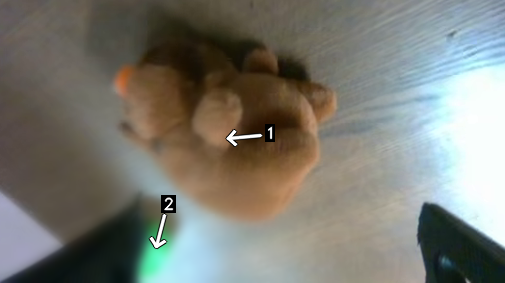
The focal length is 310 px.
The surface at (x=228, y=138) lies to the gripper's left.
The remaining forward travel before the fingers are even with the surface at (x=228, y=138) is 5.9 cm.
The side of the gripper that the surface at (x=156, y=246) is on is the left.
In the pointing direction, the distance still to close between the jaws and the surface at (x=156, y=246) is 12.1 cm.
